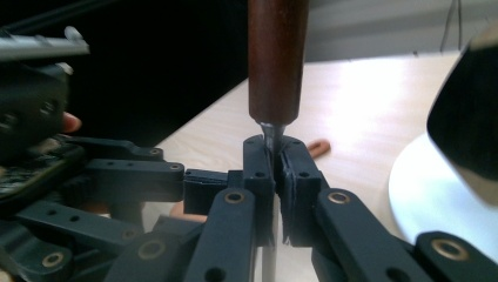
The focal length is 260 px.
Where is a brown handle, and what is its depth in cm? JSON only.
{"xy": [277, 15], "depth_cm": 7.5}
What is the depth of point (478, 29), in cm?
109.6
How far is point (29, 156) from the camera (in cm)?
12.3
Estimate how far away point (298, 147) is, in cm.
10.0
